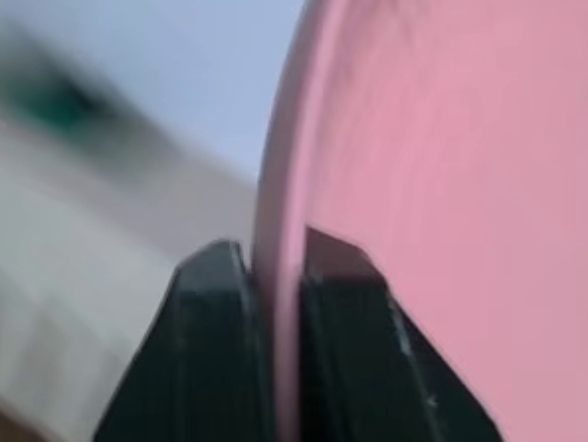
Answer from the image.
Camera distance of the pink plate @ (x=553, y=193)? Roughly 5.9 inches.
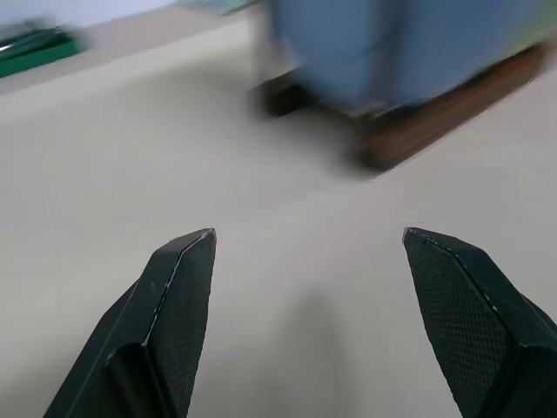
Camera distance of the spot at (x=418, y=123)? Roughly 8.2 inches.
